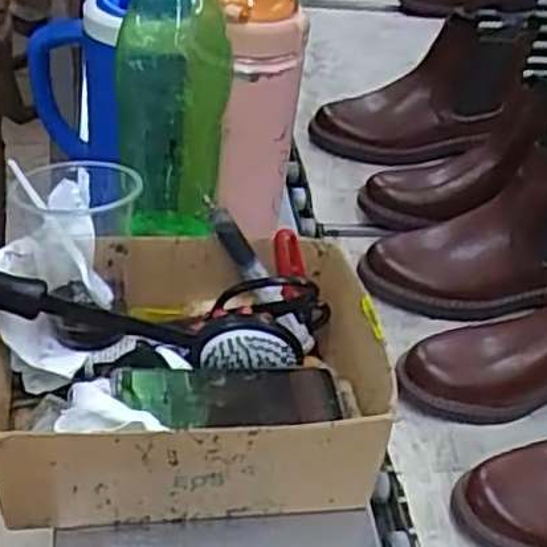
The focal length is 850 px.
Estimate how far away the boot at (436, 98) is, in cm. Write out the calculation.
Edges: (342, 158), (534, 24)
Real size: about 28.1 cm
Size in pixels = sqrt((534 - 342)^2 + (158 - 24)^2) = 234 px
Distance = focal length * real size / size in pixels = 850 * 28.1 / 234 = 102.1 cm
